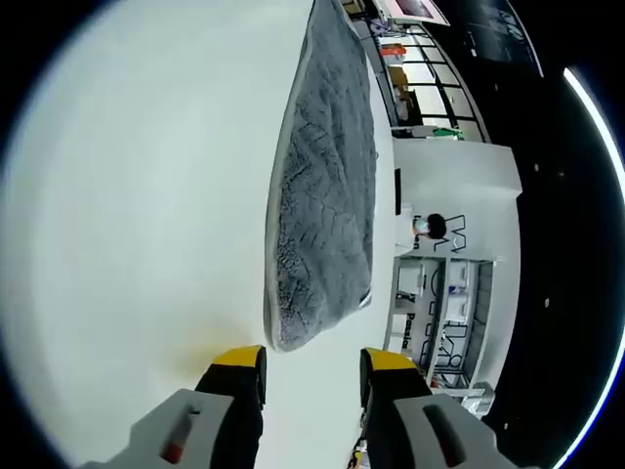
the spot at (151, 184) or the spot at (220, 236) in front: spot at (151, 184)
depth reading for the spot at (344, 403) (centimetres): 36.1
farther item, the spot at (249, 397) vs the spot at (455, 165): spot at (455, 165)
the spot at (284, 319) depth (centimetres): 14.7
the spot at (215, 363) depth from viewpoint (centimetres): 7.7
